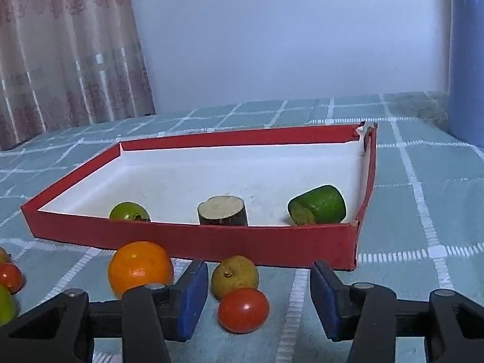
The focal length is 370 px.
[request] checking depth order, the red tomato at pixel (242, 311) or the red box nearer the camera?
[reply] red tomato
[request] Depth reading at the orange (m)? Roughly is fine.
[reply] 0.22
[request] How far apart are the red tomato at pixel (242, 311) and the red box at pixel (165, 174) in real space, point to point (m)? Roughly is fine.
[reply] 0.26
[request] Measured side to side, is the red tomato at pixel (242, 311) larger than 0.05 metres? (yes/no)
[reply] no
